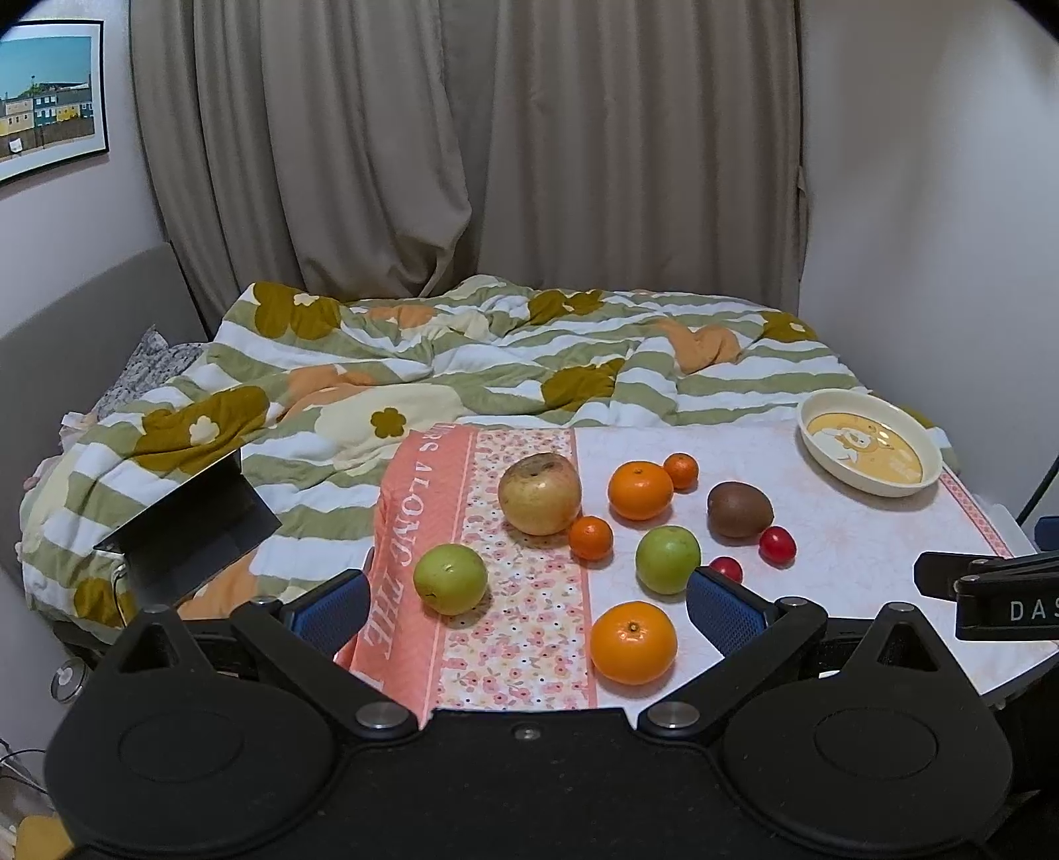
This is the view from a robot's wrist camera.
(1) Look at the large orange at (634, 637): is the green apple at (450, 580) to its left or its right in the photo?
1. right
2. left
Solution: 2. left
(2) Can you tell me if the green apple at (450, 580) is narrow enough for a gripper that opens to 7 cm?
1. No
2. Yes
Solution: 2. Yes
(3) For the brownish fruit at (736, 509) to end up horizontally centred in the image, which way sideways does it need to move?
1. left
2. right
Solution: 1. left
